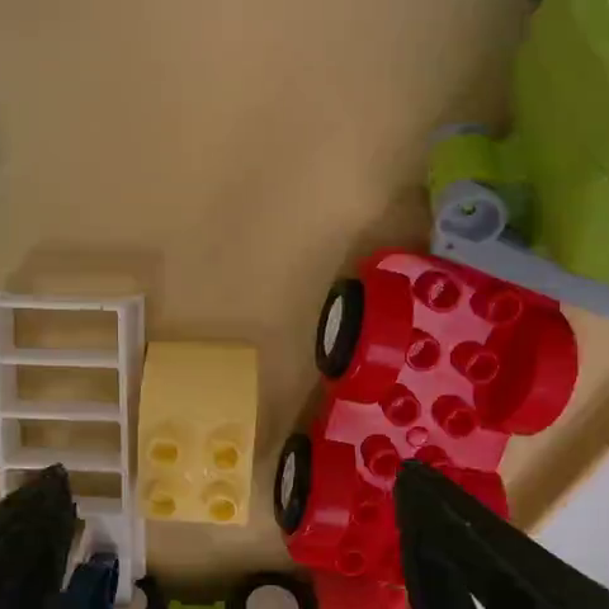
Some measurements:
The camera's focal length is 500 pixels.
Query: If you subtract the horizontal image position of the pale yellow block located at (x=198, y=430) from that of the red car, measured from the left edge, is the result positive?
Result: yes
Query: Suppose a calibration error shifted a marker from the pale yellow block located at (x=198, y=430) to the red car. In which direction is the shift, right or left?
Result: right
